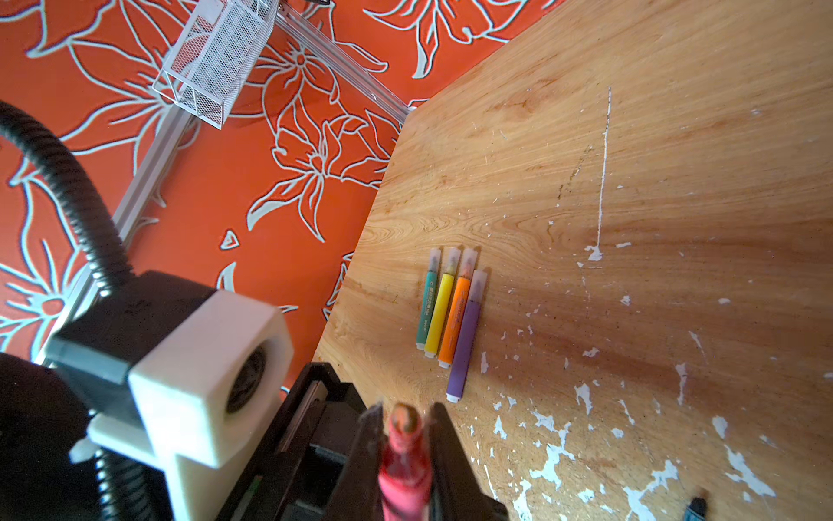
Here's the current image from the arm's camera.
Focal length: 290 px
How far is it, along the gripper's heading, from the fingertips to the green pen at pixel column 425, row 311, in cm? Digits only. 25.1
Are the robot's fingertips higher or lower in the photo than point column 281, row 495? higher
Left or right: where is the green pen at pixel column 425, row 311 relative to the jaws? right
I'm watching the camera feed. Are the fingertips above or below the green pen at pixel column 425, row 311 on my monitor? below
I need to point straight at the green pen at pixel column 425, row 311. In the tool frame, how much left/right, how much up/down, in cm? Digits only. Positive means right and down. (2.9, 15.2)
